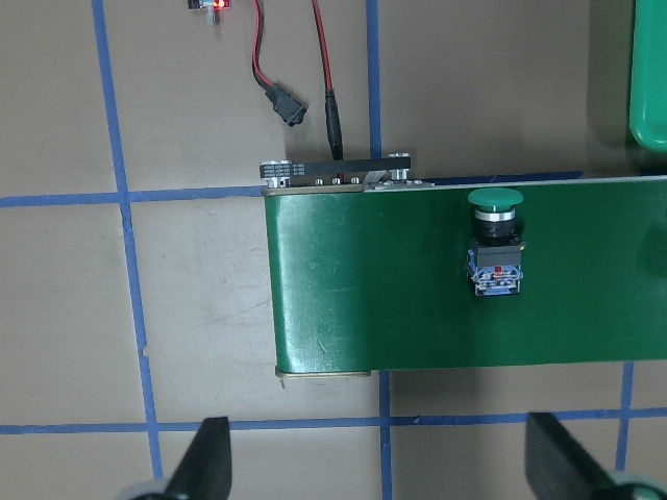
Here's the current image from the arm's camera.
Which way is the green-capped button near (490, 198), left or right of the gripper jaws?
right

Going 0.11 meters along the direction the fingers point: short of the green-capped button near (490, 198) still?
yep

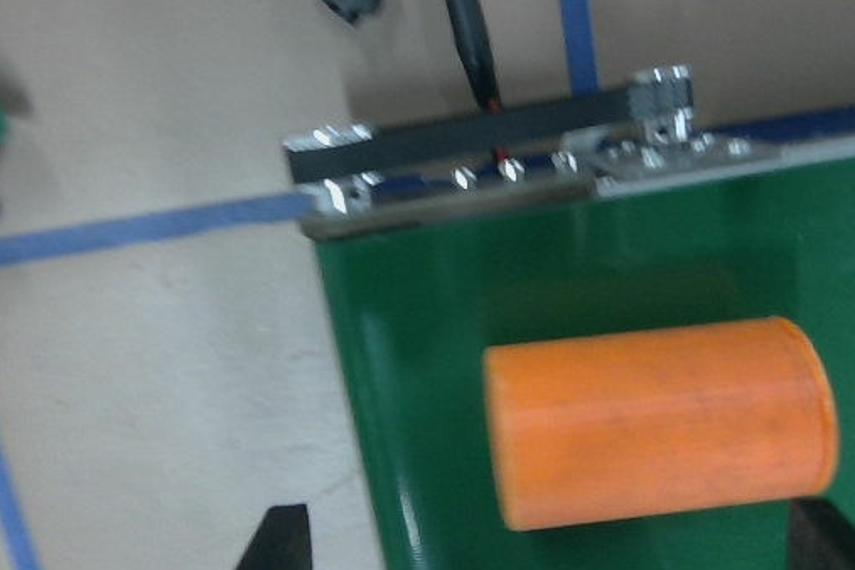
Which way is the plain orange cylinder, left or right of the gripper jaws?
right

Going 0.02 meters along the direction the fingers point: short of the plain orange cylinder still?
yep

